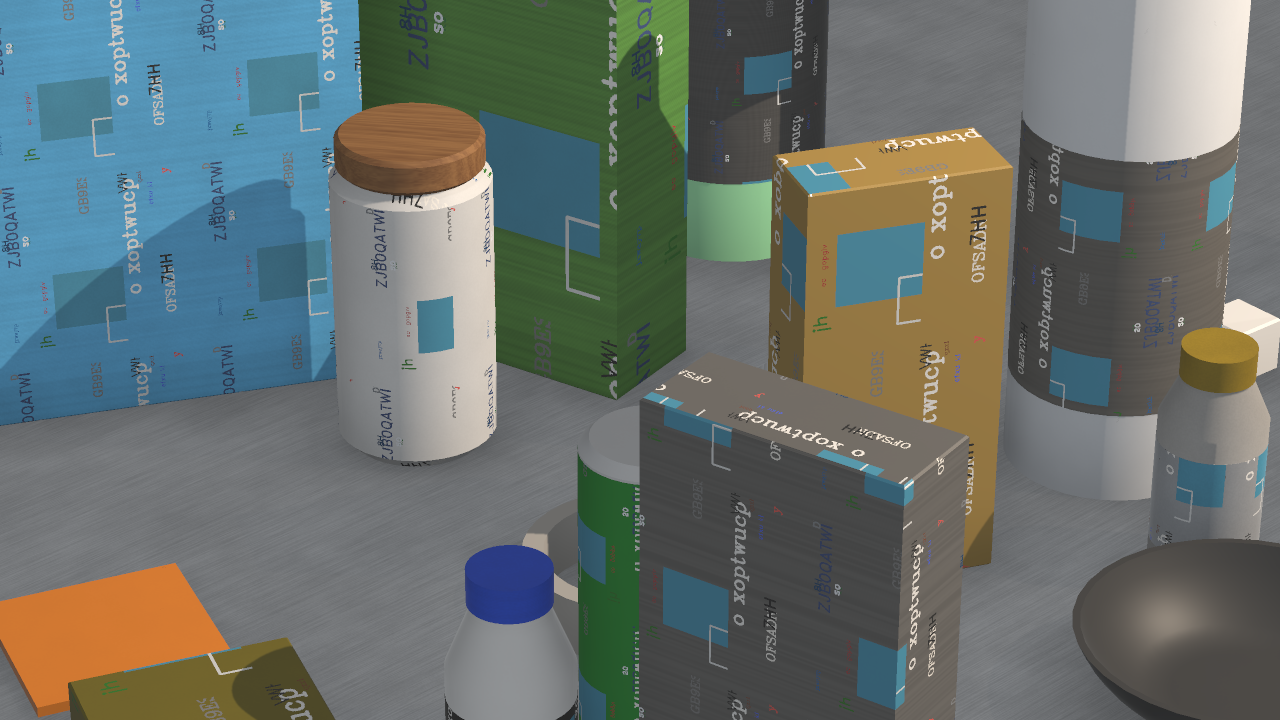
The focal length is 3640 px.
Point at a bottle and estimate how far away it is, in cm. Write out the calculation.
Location: (510, 643)
Endpoints: (457, 632), (564, 632)
Apparent span = 564 − 457 = 107 px
Real span ≈ 3.6 cm
Distance = focal length × real span / apparent span = 3640 × 3.6 / 107 = 122.5 cm
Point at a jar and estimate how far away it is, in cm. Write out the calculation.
Location: (413, 283)
Endpoints: (408, 103), (417, 466)
Apparent span = √((417 − 408)² + (466 − 103)²) = 363 px
Real span ≈ 15.2 cm
Distance = focal length × real span / apparent span = 3640 × 15.2 / 363 = 152.4 cm
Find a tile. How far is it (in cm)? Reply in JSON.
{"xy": [102, 631], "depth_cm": 141.1}
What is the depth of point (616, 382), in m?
1.580
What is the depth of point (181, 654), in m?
1.397
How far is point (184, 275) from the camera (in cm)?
155.6
